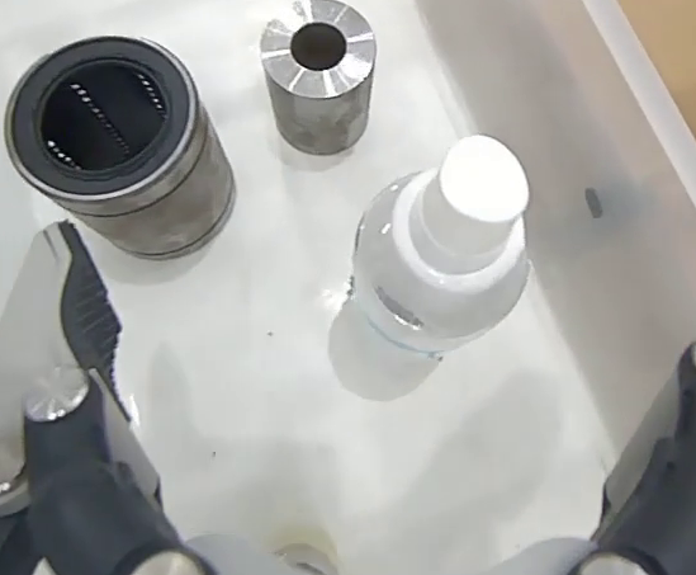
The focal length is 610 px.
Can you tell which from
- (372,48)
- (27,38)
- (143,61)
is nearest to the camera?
(143,61)

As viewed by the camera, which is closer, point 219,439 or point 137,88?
point 137,88

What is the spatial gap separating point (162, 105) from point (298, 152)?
0.224 feet

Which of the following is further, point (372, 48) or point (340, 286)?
point (340, 286)

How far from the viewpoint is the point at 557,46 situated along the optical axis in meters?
0.16

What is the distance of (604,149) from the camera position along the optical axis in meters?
0.16

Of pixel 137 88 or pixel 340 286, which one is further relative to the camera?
pixel 340 286

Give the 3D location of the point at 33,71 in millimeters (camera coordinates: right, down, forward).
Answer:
(-89, -60, 169)

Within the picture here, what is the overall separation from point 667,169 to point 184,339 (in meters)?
0.17

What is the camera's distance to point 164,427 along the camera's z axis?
0.22 m

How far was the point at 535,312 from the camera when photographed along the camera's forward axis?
226 mm

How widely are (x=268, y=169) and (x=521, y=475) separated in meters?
0.14

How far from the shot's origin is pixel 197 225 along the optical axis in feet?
0.68

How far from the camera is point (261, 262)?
0.23 meters

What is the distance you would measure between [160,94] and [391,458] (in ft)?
0.46

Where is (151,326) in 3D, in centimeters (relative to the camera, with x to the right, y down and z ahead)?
(-7.0, 1.3, 22.6)

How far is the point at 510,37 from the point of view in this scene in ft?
0.62

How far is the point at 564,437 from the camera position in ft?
0.72

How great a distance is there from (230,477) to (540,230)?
136 millimetres

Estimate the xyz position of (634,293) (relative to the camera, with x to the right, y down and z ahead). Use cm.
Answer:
(8.3, 0.3, 17.4)

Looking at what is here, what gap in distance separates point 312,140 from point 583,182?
9.9 cm

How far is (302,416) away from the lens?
8.74 inches

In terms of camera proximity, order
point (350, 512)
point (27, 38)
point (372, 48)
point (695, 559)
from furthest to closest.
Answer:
point (27, 38) > point (350, 512) > point (372, 48) > point (695, 559)
